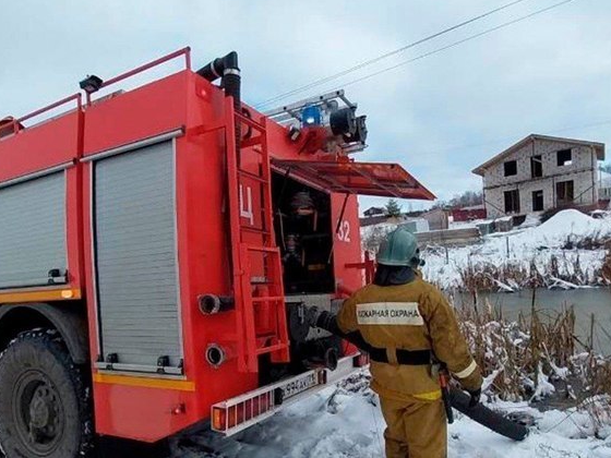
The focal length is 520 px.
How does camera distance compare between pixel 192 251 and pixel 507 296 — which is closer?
pixel 192 251

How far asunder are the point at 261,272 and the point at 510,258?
16.7 m

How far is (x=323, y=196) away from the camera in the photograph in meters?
4.71

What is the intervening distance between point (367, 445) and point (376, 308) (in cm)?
147

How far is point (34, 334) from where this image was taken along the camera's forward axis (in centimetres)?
391

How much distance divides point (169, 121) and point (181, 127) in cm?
12

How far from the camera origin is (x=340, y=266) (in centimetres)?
485

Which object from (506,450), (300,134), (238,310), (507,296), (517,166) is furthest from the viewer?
(517,166)

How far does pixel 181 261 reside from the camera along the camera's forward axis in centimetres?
308

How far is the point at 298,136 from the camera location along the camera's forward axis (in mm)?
4459

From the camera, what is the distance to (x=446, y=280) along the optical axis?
10.6 metres

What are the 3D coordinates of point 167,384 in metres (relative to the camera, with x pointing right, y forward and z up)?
(-0.83, 3.15, -0.93)

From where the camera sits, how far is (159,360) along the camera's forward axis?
317 cm

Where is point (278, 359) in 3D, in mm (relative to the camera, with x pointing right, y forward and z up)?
(-171, 3341, -828)

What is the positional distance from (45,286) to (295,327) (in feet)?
6.04

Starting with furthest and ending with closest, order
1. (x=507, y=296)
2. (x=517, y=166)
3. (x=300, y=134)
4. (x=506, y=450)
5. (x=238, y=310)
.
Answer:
(x=517, y=166), (x=507, y=296), (x=300, y=134), (x=506, y=450), (x=238, y=310)

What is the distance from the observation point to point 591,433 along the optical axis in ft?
13.1

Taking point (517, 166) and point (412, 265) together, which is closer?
point (412, 265)

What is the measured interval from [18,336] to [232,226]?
2191 mm

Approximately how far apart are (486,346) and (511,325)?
65 cm

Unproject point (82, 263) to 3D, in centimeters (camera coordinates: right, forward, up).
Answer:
(-154, 359, -24)

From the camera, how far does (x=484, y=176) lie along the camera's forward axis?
147ft

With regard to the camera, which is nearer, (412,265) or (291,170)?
(412,265)
